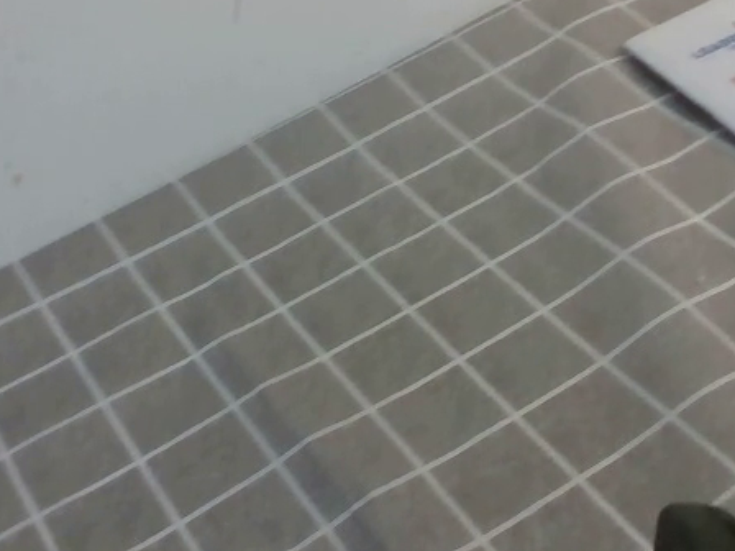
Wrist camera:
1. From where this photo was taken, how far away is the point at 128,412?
Maybe 458 millimeters.
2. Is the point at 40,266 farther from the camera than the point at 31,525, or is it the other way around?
Farther: the point at 40,266
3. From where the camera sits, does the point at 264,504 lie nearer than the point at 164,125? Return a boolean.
True
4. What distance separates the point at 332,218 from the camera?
Depth: 531 millimeters.
